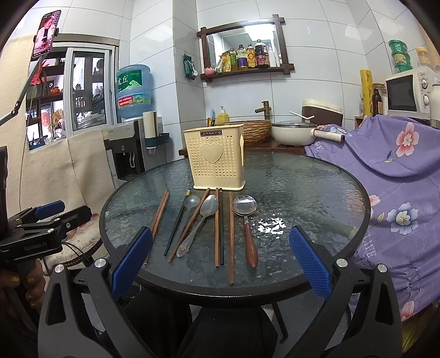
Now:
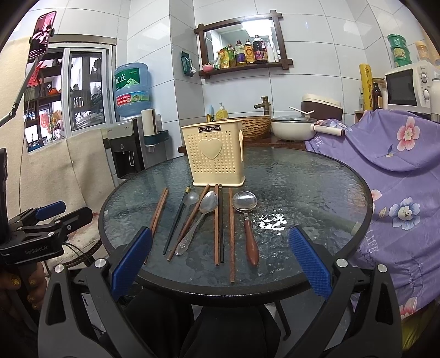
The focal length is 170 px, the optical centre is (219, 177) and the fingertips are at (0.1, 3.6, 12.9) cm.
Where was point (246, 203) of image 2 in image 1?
[245, 207]
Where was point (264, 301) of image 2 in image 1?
[262, 302]
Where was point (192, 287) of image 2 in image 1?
[191, 287]
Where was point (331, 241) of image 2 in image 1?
[328, 245]
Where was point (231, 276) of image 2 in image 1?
[230, 277]
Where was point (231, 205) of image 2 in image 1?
[231, 209]
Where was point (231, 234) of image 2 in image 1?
[230, 237]
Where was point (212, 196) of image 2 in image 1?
[213, 199]
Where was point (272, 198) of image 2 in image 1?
[271, 202]
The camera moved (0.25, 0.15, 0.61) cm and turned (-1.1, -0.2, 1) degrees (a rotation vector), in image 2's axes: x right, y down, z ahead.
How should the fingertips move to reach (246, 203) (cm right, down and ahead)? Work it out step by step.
In image 1: (245, 207)
Lens distortion: small
Corrected for the turn = (245, 207) rotated by (1.1, 0.2, -1) degrees = (246, 203)
Parallax in x = 246 - 246 = 0 px, too small to triangulate
Depth by eye ≈ 30.2 cm
Right of the camera = (x - centre x) * depth / focal length = (246 - 219) * 30.2 / 170 = 4.8 cm
Down from the camera = (y - centre y) * depth / focal length = (203 - 177) * 30.2 / 170 = 4.6 cm
From the fingertips = (right, down, depth) - fingertips = (4.8, 4.6, 30.2) - (0.1, 3.6, 12.9) = (4.7, 1.0, 17.3) cm
Would closing now pinch that exact spot? no
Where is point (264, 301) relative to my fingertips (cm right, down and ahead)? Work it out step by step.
In image 1: (262, 302)
Lens distortion: too large to triangulate
Depth by eye ≈ 14.1 cm
Right of the camera ≈ 4.8 cm
Down from the camera ≈ 13.1 cm
From the fingertips = (right, down, depth) - fingertips = (4.8, 13.1, 14.1) - (0.1, 3.6, 12.9) = (4.7, 9.5, 1.2) cm
Would closing now pinch that exact spot? no
